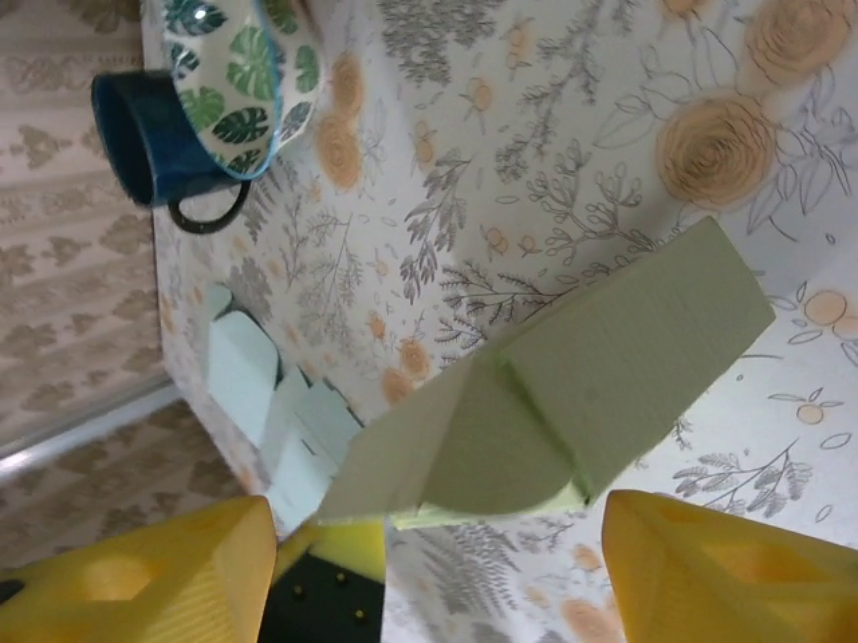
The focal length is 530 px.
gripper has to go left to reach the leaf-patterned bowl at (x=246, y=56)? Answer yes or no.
Yes

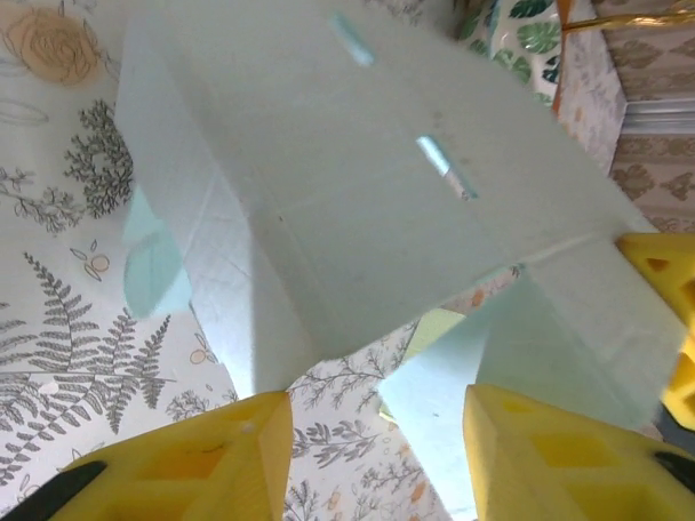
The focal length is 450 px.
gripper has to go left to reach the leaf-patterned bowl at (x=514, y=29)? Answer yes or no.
No

